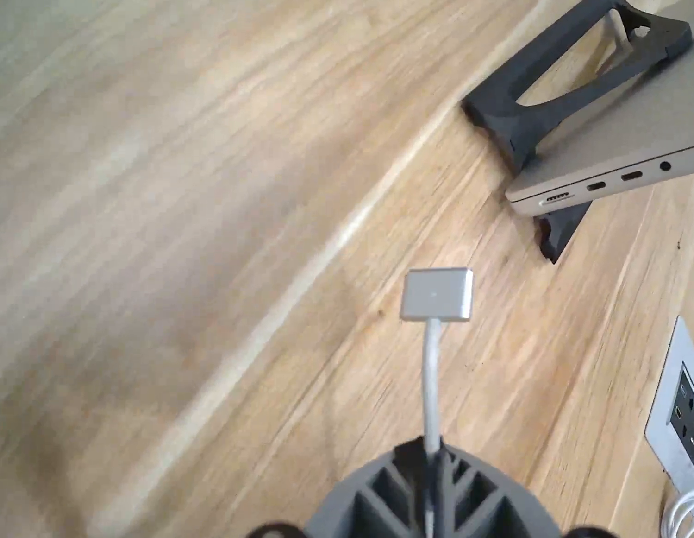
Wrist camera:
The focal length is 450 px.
* **farthest of pixel (59, 251) and pixel (551, 34):** pixel (551, 34)
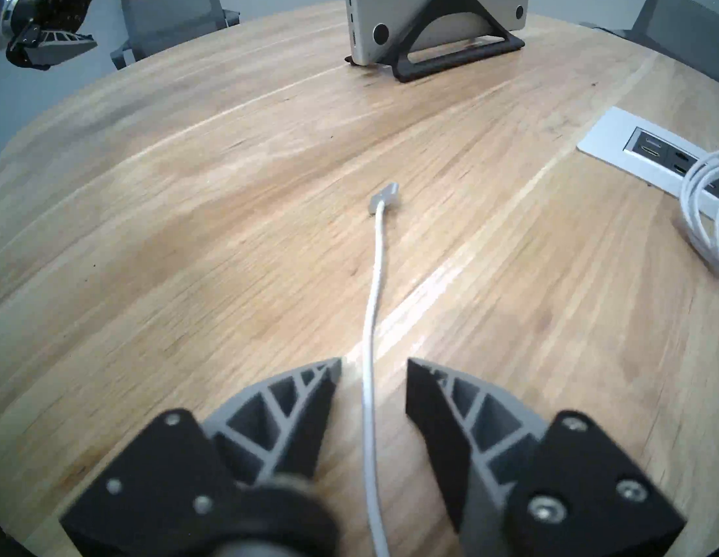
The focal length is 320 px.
* **farthest of pixel (507, 461) and the connector @ (384, 194):** connector @ (384, 194)
